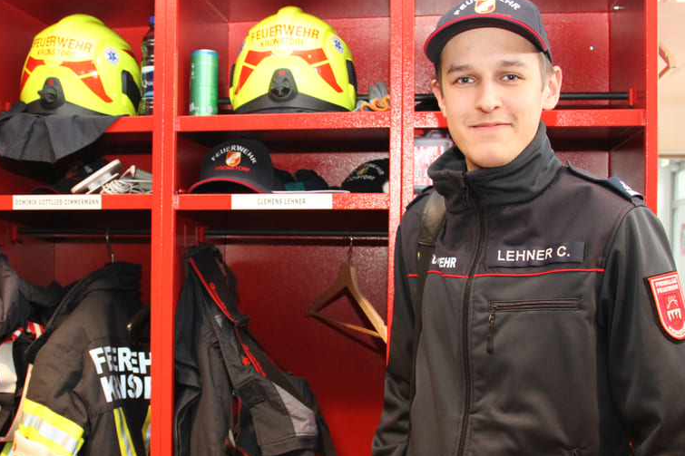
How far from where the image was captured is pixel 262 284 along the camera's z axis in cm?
241

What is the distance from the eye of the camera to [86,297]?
1.93m

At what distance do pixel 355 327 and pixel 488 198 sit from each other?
0.92 meters

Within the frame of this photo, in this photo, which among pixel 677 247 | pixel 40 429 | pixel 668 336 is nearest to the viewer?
pixel 668 336

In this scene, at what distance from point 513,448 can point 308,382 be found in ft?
3.44

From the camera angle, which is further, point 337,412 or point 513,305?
point 337,412

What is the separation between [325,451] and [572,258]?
0.93m

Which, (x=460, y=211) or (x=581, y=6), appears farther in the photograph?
(x=581, y=6)

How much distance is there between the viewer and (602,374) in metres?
1.24

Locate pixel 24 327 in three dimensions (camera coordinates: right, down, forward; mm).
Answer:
(-993, 311, 2002)

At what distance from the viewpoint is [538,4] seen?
216 centimetres

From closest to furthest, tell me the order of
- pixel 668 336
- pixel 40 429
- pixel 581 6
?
pixel 668 336
pixel 40 429
pixel 581 6

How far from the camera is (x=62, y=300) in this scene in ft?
6.40

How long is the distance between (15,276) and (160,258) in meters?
0.50

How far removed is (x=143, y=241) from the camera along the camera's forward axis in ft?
7.93

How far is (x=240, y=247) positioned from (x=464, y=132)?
1.25m

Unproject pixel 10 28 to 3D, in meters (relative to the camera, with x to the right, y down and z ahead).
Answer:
(-1.06, -0.64, 2.11)

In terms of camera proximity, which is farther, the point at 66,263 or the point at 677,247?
the point at 677,247

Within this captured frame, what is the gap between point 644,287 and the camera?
1.20m

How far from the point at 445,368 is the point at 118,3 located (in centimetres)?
157

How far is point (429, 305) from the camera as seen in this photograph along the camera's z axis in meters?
1.36

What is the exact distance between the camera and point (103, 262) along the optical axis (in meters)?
2.44

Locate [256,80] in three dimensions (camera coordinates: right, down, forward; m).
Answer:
(-0.24, -0.41, 1.91)
